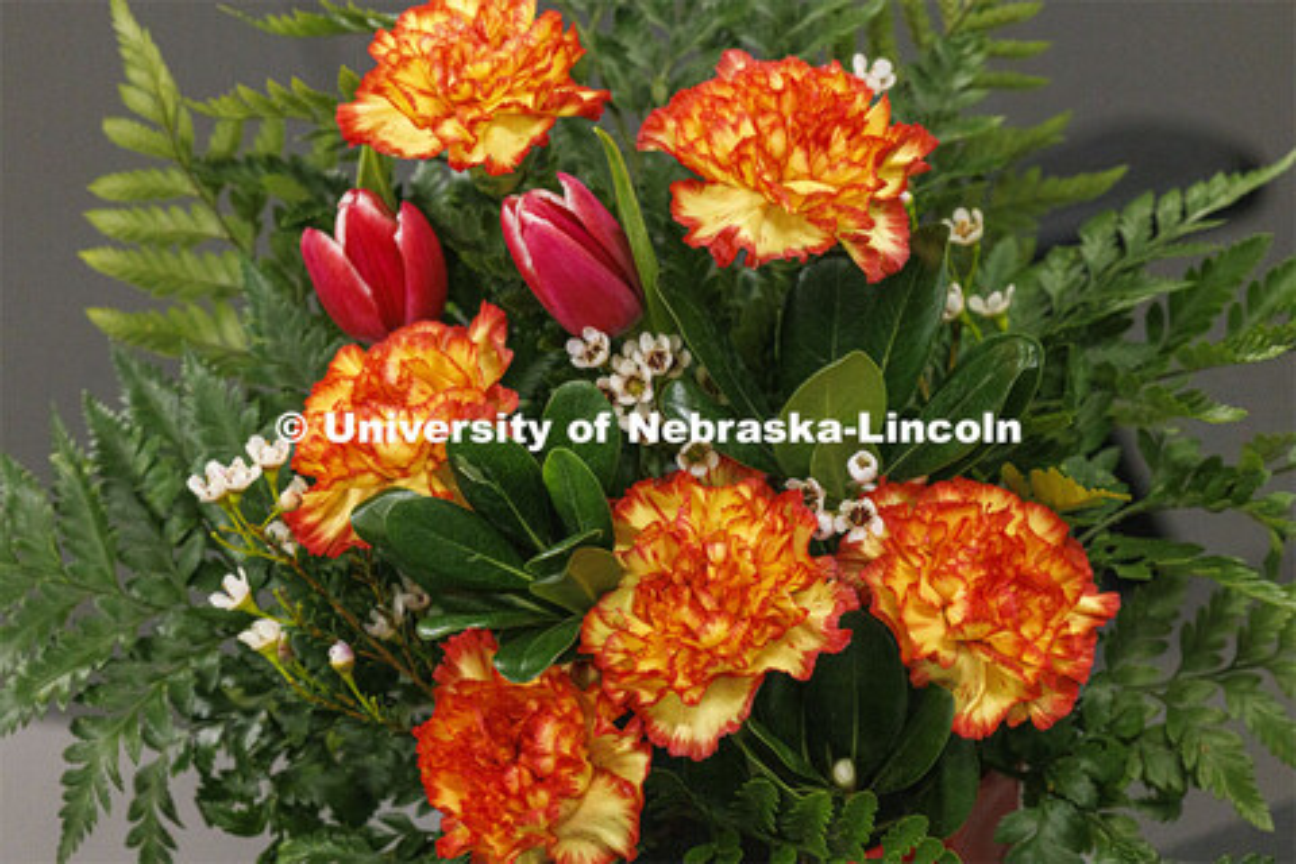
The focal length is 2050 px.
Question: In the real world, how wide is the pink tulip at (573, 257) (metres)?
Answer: 0.027 meters.

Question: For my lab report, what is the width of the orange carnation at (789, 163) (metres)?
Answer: 0.066 meters.

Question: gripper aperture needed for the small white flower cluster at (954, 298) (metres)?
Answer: 0.018 meters.

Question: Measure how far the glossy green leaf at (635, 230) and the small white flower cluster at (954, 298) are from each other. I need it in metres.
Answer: 0.101 meters.

